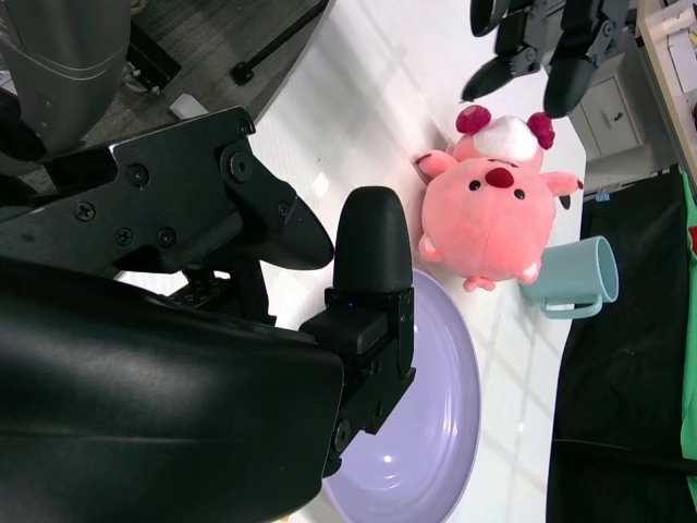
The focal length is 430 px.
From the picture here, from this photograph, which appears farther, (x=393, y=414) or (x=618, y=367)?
(x=618, y=367)

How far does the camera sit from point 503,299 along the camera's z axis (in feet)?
1.815

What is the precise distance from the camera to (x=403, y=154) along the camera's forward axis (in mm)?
426

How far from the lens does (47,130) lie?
47.6 cm

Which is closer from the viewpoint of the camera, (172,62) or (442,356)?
(442,356)

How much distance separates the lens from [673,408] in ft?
2.780

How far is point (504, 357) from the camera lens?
529 mm

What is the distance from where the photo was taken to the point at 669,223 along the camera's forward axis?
1115mm

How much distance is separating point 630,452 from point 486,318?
59.7 cm

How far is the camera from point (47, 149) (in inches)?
20.53

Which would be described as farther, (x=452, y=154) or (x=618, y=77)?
(x=618, y=77)

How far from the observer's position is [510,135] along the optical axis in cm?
40.3

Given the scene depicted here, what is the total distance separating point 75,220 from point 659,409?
108.0 centimetres

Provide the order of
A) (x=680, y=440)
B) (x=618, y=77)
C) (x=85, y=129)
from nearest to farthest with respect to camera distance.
(x=85, y=129) < (x=680, y=440) < (x=618, y=77)

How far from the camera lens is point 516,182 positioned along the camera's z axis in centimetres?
38.1

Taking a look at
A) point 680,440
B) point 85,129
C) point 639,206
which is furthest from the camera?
point 639,206

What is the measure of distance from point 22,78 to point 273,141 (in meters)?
0.291

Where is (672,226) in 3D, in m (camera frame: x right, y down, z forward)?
(0.836, -0.100, 1.105)

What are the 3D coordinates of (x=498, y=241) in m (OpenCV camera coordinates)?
(0.132, -0.021, 0.386)

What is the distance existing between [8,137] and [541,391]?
0.750 metres

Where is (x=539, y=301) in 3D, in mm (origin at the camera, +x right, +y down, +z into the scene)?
(255, 50, 581)

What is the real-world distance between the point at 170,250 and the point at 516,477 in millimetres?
539

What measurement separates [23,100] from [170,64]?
22.78 inches
